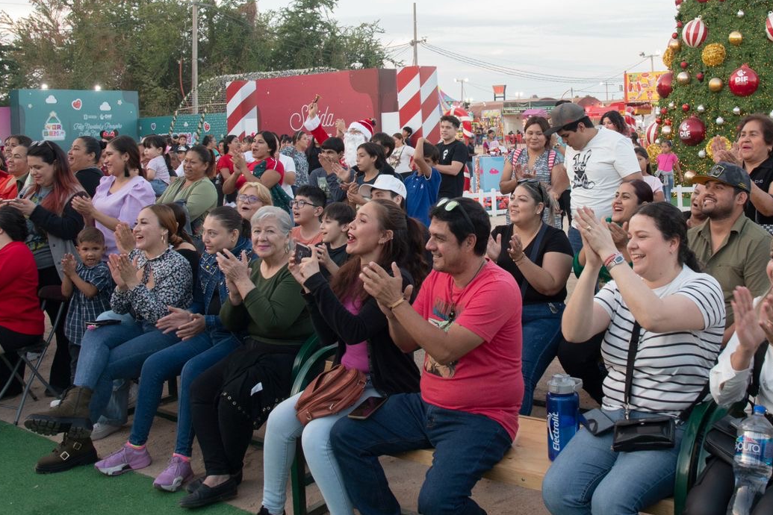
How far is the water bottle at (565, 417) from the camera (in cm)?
322.5
